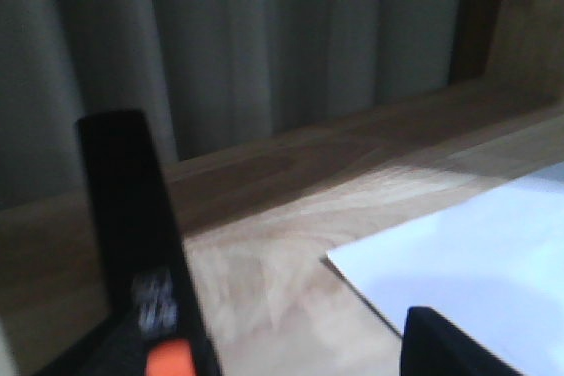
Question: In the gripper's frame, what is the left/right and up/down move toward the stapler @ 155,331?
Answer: Left: 47 mm / down: 48 mm.

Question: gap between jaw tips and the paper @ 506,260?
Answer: 226 mm.

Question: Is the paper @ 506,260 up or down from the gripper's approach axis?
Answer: Down.

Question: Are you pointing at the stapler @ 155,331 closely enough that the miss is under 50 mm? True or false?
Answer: False.

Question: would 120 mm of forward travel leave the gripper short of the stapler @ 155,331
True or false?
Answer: False.

